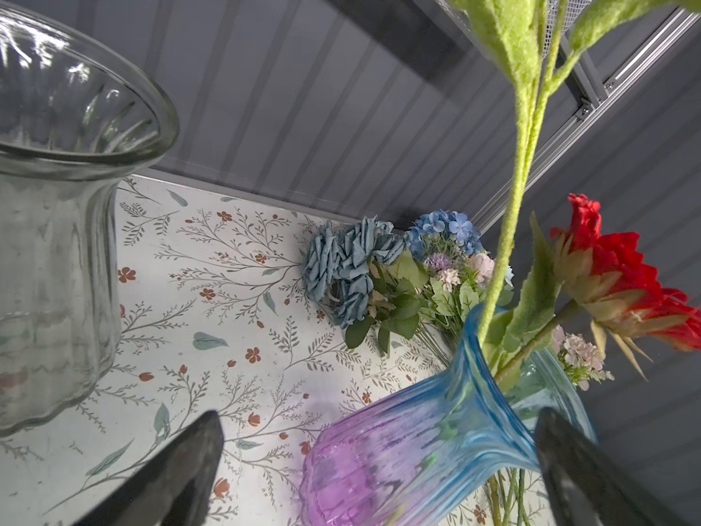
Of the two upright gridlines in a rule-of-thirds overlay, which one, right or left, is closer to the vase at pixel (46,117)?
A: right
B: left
B
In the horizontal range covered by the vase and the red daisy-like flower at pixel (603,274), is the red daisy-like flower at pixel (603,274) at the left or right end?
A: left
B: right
B
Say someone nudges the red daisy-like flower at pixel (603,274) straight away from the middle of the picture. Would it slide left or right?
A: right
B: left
A
